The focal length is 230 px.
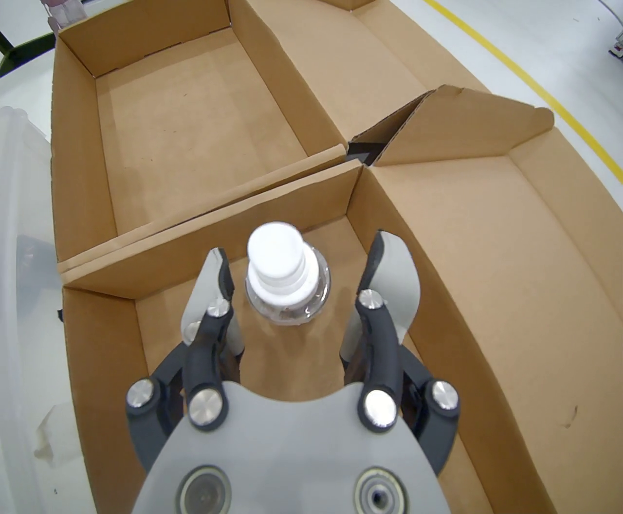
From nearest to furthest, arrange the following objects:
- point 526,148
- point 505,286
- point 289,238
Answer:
point 289,238 < point 505,286 < point 526,148

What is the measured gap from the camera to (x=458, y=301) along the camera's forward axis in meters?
0.126

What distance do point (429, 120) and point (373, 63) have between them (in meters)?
0.175

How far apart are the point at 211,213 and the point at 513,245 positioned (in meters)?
0.218

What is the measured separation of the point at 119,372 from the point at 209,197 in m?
0.158

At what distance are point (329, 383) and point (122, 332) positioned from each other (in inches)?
6.36

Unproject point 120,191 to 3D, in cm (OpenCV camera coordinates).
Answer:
(-19.1, -5.7, 23.3)

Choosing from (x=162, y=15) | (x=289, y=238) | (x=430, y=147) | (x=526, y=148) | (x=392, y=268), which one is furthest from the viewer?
(x=162, y=15)

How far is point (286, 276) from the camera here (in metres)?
0.063

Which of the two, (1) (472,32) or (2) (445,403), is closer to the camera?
(2) (445,403)

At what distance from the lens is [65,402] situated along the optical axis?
0.579 ft

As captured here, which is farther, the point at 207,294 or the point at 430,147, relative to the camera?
the point at 430,147

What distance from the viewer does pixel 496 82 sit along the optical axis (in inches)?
44.50

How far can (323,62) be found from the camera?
0.205 metres

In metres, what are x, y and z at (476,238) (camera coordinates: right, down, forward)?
(0.116, -0.006, 0.154)

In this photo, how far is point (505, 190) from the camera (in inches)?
7.94

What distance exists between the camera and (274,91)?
255 mm

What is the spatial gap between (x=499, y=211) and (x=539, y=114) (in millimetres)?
124

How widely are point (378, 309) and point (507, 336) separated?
101mm

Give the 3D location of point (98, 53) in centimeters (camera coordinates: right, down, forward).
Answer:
(-26.8, -25.0, 27.0)

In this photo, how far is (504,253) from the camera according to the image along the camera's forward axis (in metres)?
0.157

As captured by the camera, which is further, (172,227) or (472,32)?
(472,32)

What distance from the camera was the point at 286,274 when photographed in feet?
0.204
